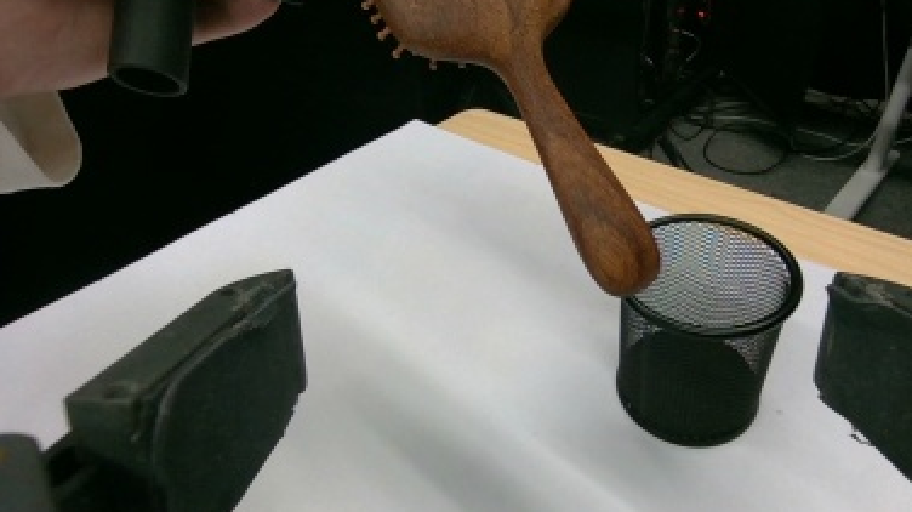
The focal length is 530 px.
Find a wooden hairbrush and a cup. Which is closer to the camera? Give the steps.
Wooden hairbrush: pixel (466, 13), depth: about 19.7 cm
Cup: pixel (670, 340), depth: about 24.7 cm
Comparison: 19.7 < 24.7
Closer to the camera: wooden hairbrush
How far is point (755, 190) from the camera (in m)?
1.55
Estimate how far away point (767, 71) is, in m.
1.63
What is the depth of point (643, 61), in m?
1.70
